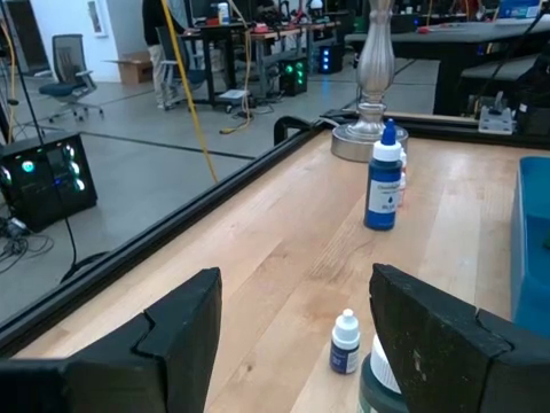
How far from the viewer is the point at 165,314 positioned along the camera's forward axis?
73 mm

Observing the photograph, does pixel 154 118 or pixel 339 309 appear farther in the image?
pixel 154 118

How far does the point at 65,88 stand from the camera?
3.183 meters

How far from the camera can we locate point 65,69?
128.21 inches

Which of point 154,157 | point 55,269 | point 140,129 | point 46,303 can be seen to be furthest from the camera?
point 140,129

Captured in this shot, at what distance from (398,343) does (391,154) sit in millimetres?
317

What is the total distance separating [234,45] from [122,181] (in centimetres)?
183.0

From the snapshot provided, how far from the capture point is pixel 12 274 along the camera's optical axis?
1.481 meters

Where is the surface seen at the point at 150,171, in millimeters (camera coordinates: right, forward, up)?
(-792, 2328, 222)

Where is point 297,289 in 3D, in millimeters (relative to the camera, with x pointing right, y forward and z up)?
(19, 323, -72)

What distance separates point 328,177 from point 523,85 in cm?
36.2

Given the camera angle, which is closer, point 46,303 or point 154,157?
point 46,303

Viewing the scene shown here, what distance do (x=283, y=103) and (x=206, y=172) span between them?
1436mm

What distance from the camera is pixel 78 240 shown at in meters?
1.655

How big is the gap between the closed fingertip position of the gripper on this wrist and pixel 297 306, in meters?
0.205

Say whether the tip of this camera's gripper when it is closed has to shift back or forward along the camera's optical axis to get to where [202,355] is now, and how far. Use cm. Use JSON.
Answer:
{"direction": "back", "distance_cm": 2.8}

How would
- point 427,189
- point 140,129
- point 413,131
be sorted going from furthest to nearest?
point 140,129, point 413,131, point 427,189

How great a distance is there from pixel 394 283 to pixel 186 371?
0.171 ft

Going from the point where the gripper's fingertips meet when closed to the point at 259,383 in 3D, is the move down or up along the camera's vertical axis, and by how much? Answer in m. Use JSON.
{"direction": "down", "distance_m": 0.096}

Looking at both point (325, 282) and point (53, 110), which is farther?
point (53, 110)

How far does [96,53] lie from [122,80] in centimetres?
39.5

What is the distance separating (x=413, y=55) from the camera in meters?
1.014

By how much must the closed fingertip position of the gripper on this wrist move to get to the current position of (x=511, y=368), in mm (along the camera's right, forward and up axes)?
(29, -55, -4)

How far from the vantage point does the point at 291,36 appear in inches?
139.05

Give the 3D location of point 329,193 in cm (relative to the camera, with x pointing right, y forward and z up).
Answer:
(7.1, 49.4, 1.7)

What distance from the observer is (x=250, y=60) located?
3.306 metres

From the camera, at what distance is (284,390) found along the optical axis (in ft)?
0.776
